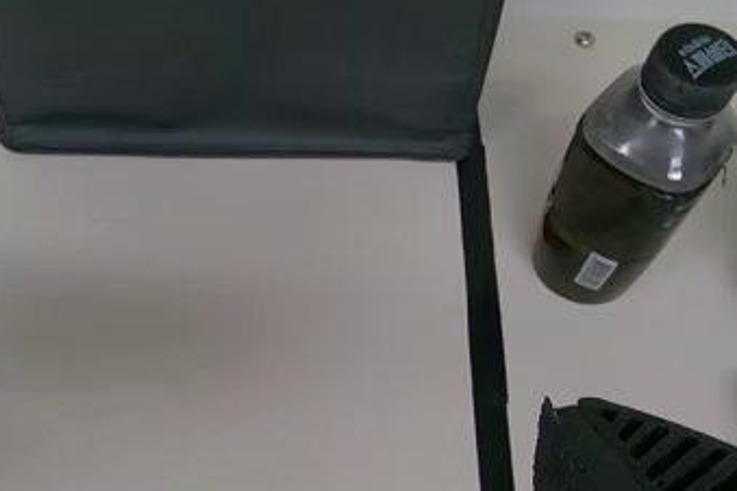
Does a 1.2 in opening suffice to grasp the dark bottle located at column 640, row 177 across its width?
nope
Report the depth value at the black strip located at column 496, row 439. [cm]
46.5 cm
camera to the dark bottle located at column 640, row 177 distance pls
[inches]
15.7 in
